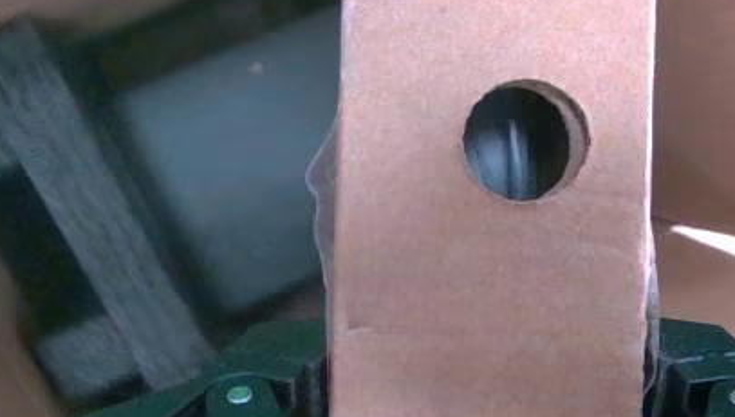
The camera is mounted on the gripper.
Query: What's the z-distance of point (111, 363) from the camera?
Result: 18.3in, roughly.
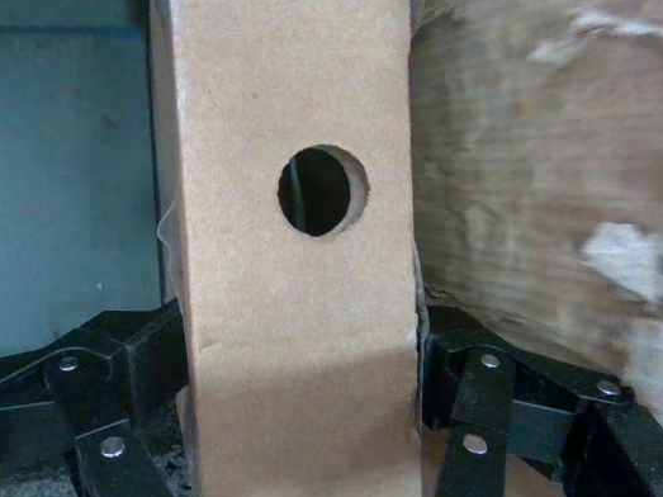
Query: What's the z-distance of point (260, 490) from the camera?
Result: 4.7in, roughly.
